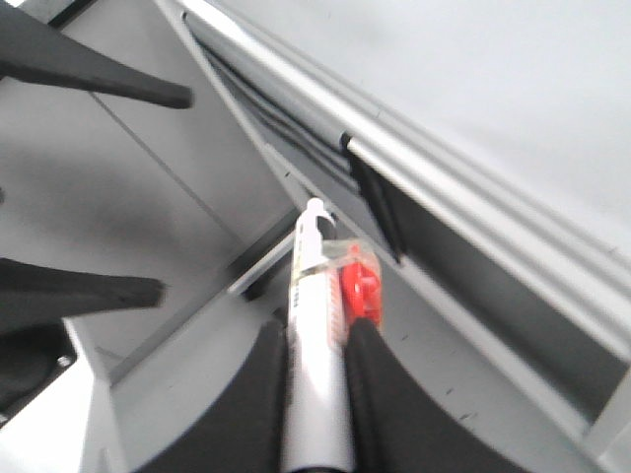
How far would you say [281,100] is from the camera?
1.930 ft

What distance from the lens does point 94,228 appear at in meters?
0.994

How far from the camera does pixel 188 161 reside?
3.318ft

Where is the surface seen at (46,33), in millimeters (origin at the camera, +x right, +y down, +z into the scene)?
(-88, -62, 158)

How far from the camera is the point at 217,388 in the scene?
125.6 centimetres

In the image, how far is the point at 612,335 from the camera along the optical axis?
1.032 feet

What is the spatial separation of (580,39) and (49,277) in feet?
0.654

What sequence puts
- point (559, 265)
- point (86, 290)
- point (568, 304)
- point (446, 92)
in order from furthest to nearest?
point (568, 304)
point (559, 265)
point (446, 92)
point (86, 290)

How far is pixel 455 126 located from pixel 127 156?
0.797 m

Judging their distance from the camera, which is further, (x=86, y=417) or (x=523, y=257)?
(x=86, y=417)

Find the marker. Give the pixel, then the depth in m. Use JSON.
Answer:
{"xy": [314, 326], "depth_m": 0.112}

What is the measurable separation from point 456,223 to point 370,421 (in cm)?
33.7

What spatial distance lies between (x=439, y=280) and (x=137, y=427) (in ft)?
3.291

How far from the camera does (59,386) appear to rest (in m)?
0.434

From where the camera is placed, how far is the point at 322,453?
81mm

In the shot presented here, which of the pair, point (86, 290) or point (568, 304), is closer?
point (86, 290)

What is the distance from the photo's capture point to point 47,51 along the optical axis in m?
0.157

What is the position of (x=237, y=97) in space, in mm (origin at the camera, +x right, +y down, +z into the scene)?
(-138, -216, 811)
